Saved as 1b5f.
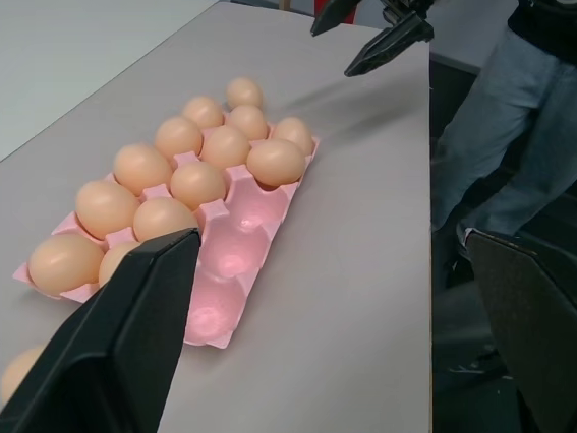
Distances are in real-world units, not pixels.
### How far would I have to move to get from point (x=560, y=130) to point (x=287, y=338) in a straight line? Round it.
35in

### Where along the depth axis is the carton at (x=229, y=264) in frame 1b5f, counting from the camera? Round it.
11in

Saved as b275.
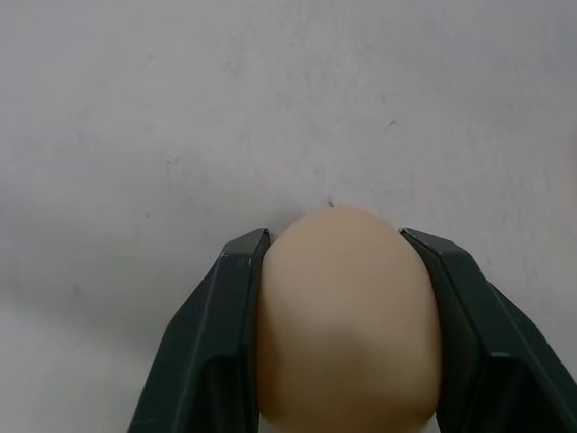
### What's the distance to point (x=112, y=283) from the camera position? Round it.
4in

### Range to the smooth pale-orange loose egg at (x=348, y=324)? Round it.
3in

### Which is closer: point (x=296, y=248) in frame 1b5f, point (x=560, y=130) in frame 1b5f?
point (x=296, y=248) in frame 1b5f

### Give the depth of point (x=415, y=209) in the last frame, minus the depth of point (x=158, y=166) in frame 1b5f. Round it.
-7in

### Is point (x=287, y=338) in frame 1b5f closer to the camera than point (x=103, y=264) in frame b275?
no

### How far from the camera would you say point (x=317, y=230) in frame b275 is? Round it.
3in

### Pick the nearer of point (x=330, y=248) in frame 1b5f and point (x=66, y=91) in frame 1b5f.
point (x=330, y=248) in frame 1b5f

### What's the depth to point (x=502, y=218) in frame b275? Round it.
5in

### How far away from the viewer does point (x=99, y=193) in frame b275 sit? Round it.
4in

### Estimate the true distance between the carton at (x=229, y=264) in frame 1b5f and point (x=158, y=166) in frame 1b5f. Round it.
4in

